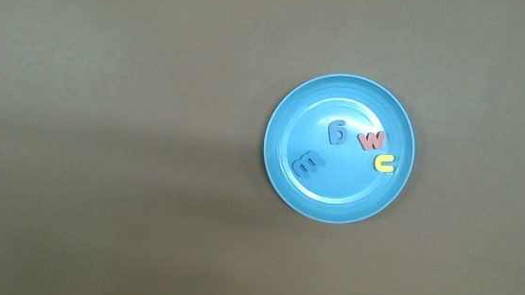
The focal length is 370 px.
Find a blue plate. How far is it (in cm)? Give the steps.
Location: (341, 145)
Edges: (264, 148), (414, 148)
Apparent span = 414 - 264 = 150 px
Physical span: about 19.7 cm
Distance = focal length * physical span / apparent span = 370 * 19.7 / 150 = 48.6 cm
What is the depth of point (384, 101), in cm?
47.9
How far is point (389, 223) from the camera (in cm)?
51.3
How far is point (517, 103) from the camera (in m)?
0.477
